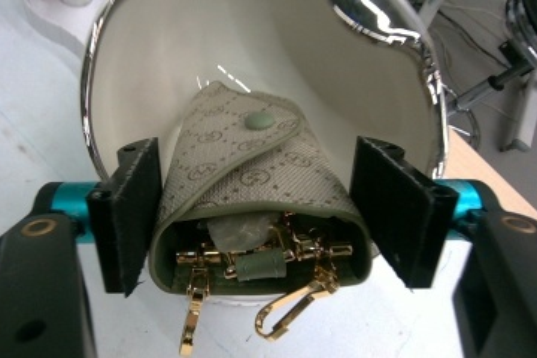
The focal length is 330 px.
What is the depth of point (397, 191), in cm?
8.1
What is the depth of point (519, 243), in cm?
6.3
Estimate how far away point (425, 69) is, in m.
0.102
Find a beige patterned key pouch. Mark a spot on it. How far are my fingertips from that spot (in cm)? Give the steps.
Where the fingertips would meet: pixel (256, 197), depth ≈ 11.2 cm
Beige patterned key pouch: pixel (251, 179), depth ≈ 8.9 cm
Ahead = object depth - fingertip depth = 8.9 - 11.2 = -2.3 cm
Right of the fingertips ≈ -0.3 cm
Down from the fingertips ≈ -0.6 cm
Distance = √(ahead² + right² + down²) = √((-2.3)² + (-0.3)² + (-0.6)²) = 2.4 cm
